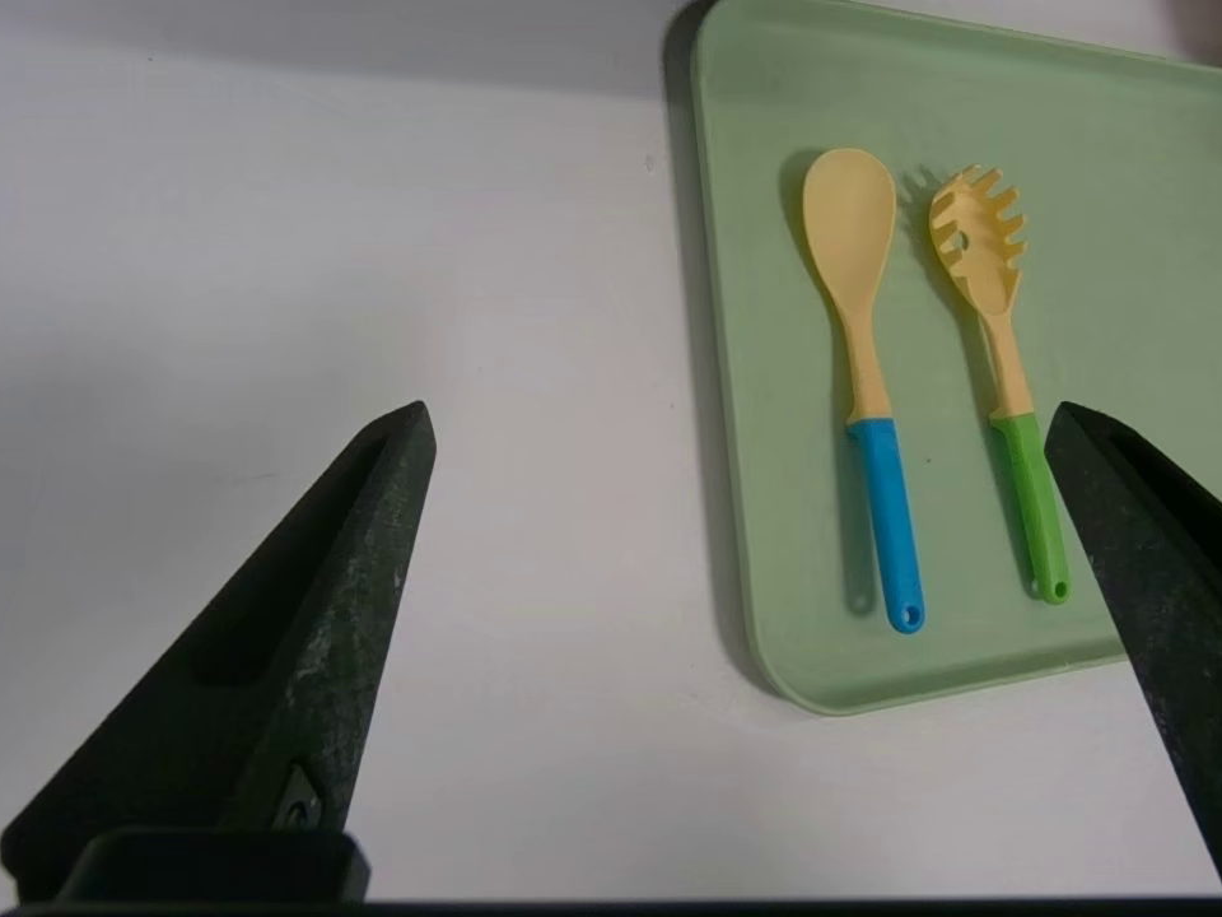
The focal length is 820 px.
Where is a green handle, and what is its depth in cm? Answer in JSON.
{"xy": [1018, 428], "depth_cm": 32.1}
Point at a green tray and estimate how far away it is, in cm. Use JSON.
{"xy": [1200, 307], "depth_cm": 38.3}
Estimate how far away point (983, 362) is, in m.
0.335
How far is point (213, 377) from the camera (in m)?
0.241
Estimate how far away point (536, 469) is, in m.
0.269
